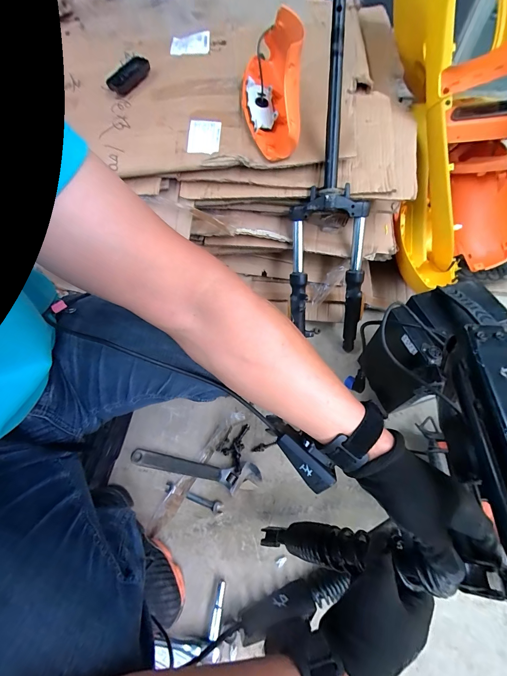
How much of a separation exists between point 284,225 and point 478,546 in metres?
0.658

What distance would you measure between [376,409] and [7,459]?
1.394 feet

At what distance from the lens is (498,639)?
51.9cm

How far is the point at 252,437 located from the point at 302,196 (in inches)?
22.40

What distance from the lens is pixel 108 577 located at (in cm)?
25.8

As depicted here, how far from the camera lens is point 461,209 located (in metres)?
0.869

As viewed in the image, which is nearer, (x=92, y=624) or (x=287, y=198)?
(x=92, y=624)

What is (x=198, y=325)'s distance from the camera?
236mm

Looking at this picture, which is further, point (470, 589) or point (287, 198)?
point (287, 198)

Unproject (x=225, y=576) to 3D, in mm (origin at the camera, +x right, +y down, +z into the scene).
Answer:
(-55, 463, 564)

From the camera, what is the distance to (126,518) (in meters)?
0.502

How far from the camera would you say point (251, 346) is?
234 millimetres

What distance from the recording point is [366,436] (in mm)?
258

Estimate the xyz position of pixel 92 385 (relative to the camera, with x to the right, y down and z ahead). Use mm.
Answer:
(-219, 65, 395)

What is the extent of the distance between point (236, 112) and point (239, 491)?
2.736 feet

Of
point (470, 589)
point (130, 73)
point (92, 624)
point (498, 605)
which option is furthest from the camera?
point (130, 73)

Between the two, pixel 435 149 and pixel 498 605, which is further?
pixel 435 149

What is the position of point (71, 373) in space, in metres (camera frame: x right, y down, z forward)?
(-0.247, 0.048, 0.394)

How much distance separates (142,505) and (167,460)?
98 mm

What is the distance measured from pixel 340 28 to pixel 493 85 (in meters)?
0.443

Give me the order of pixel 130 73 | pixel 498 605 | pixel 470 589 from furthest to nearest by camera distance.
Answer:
1. pixel 130 73
2. pixel 498 605
3. pixel 470 589

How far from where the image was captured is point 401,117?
0.682m

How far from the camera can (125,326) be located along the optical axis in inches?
13.49
